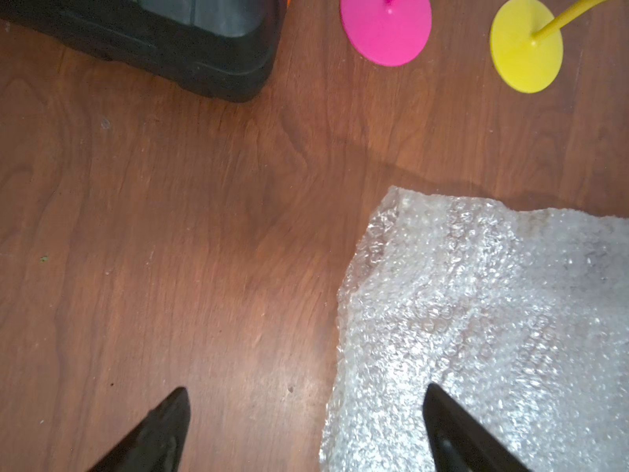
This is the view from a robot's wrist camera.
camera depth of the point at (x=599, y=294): 244 mm
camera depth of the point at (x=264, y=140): 185 mm
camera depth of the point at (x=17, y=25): 156 mm
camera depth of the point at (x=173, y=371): 173 mm
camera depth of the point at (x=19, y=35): 156 mm
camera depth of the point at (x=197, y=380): 176 mm
